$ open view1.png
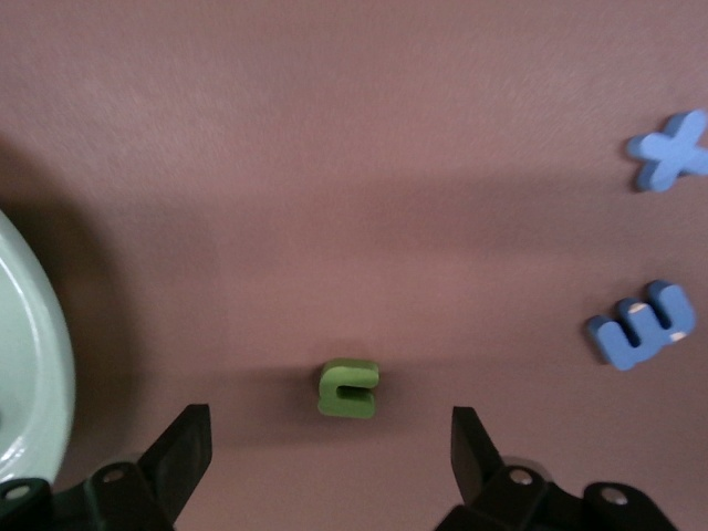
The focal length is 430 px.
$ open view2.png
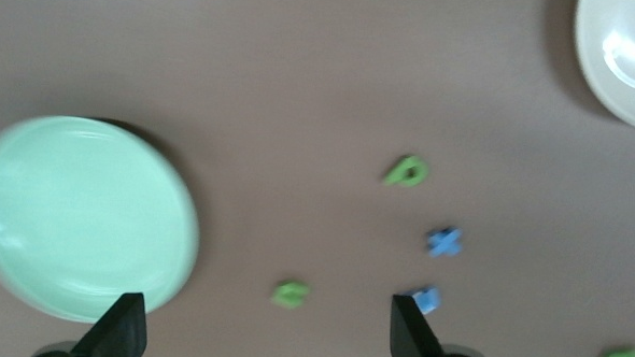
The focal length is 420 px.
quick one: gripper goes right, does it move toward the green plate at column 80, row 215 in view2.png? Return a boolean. False
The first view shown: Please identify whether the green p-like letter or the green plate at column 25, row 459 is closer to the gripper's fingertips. green p-like letter
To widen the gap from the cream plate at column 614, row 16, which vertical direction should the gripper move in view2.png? down
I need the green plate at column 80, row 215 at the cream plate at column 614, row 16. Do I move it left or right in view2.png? right
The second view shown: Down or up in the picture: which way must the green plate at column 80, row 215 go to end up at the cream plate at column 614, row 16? up
